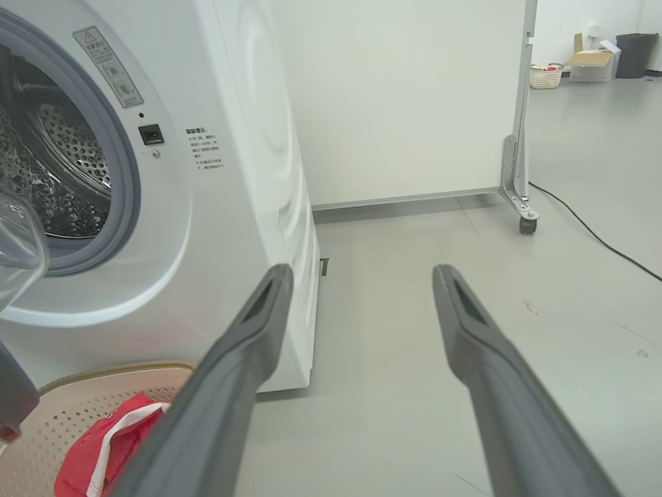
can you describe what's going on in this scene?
a white front-loading washing machine stands on the left with its door open, and a beige basket holding some fabric sits in front of it. a white board on a wheeled stand is behind it, on a pale grey floor. in the far background there's a cardboard box, a dark bin and another small basket.

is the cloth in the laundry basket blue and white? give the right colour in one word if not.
red

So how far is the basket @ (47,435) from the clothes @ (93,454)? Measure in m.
0.143

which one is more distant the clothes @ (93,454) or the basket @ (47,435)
basket

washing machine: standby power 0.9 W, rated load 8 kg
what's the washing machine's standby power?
the washing machine's standby power is 0.9 W.

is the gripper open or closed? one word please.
open

